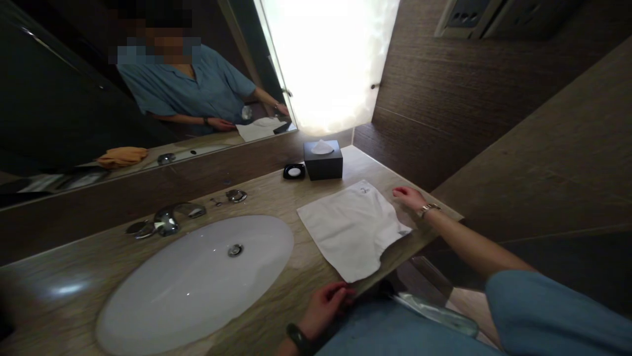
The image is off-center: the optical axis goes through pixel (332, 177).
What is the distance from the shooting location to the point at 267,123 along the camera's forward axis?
0.964 metres

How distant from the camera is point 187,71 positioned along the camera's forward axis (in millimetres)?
722

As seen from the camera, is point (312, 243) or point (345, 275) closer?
point (345, 275)

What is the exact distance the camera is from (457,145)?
1.325 feet

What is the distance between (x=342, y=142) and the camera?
0.801 metres

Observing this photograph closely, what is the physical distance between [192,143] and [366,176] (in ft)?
3.432

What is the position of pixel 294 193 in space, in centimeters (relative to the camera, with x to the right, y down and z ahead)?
(-14.5, 7.9, 59.4)

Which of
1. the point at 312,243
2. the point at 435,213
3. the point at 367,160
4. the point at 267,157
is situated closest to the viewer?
the point at 435,213

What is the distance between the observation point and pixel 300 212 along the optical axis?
532 mm

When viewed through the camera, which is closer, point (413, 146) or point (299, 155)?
point (413, 146)

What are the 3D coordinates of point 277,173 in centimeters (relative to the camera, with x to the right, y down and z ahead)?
(-23.5, -2.4, 66.2)

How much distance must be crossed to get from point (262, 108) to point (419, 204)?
8.053 feet

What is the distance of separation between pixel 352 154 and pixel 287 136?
1.033ft

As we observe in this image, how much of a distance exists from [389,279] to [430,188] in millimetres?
1007

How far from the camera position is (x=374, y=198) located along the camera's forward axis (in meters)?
0.558

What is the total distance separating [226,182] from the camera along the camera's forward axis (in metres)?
0.601

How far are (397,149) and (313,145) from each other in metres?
0.305

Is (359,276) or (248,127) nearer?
(359,276)

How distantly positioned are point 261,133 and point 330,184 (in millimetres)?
607

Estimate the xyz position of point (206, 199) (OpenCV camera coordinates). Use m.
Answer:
(-0.465, 0.109, 0.578)

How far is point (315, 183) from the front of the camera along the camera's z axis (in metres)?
0.623

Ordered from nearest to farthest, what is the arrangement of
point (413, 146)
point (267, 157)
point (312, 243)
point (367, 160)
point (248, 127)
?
1. point (312, 243)
2. point (413, 146)
3. point (267, 157)
4. point (367, 160)
5. point (248, 127)

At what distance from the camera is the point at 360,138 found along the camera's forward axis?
722mm
